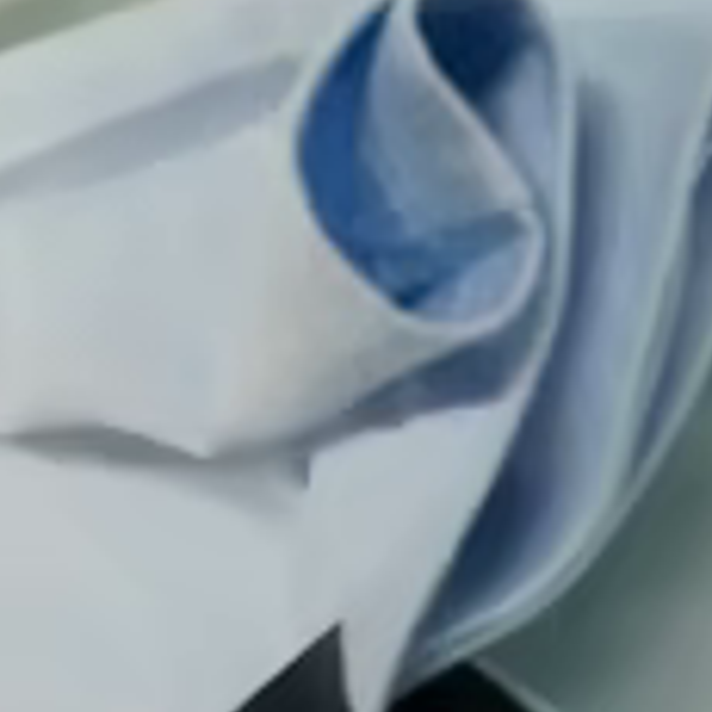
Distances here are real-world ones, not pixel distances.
how far away is the point at column 634, row 677 from the point at column 646, row 591
~16 mm
Determine the distance from the point at column 646, row 653 to the point at column 622, row 566.
Around 14 mm, point to point.
The point at column 665, row 529 closer than 160 mm to the lens? Reply YES or NO.
NO
How far from the camera would you say the point at column 634, row 665 is?
Roughly 217 mm from the viewpoint.
Need depth of the point at column 646, row 653 from the camera.
Looks like 215 mm.
what is distance of the point at column 547, row 653 to the camera
Around 228 mm.
Depth estimate for the point at column 646, row 591, please.
About 211 mm.
